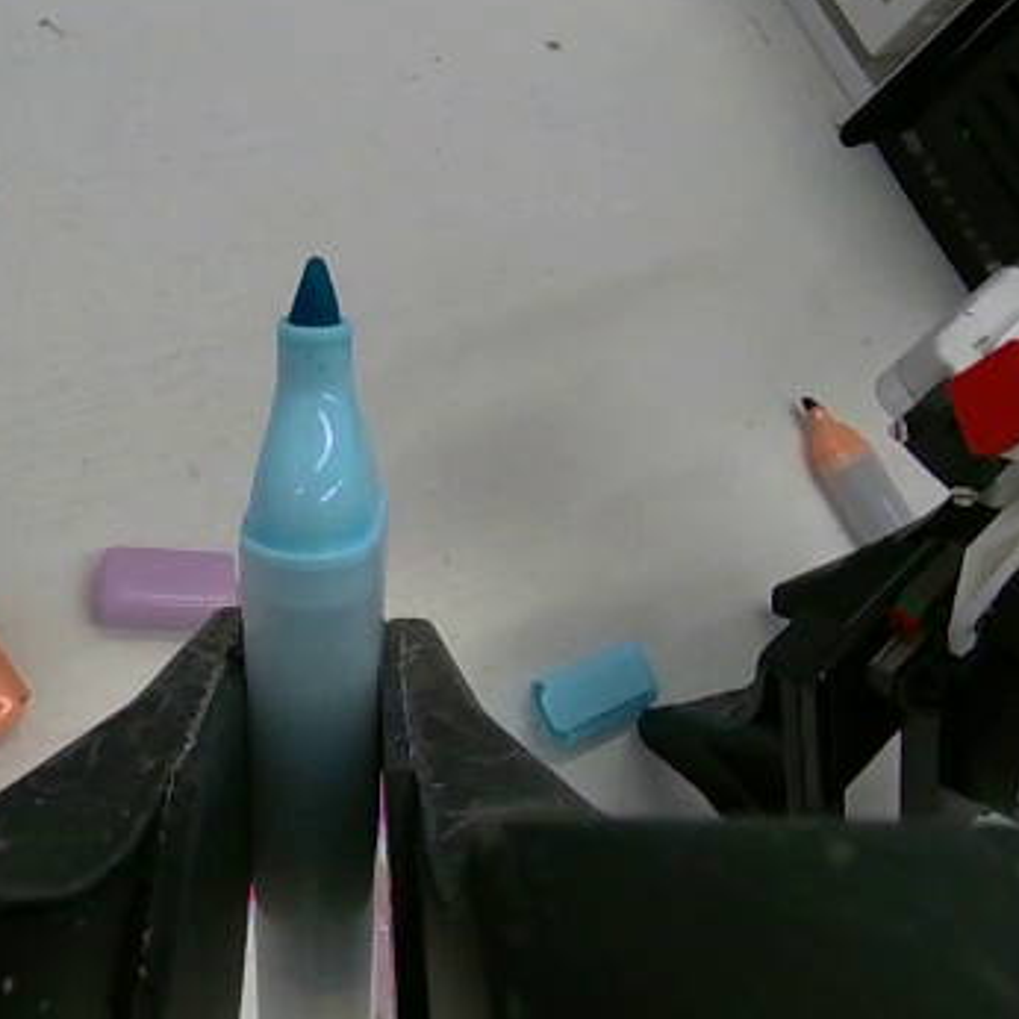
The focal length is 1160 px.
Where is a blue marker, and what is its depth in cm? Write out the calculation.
Position in the image: (313, 522)
Endpoints: (248, 689), (375, 692)
Size in the image = sqrt((375 - 248)**2 + (692 - 689)**2) = 127 px
Actual size ~ 1.3 cm
Depth = focal length * actual size / size in the image = 1160 * 1.3 / 127 = 11.9 cm
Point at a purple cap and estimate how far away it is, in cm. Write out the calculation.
Position in the image: (157, 590)
Endpoints: (164, 549), (164, 628)
Size in the image = 628 - 549 = 79 px
Actual size ~ 2.4 cm
Depth = focal length * actual size / size in the image = 1160 * 2.4 / 79 = 35.2 cm
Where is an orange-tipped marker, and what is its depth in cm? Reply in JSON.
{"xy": [849, 472], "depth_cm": 43.8}
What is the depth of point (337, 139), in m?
0.437
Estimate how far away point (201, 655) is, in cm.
12.5
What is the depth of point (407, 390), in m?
0.409
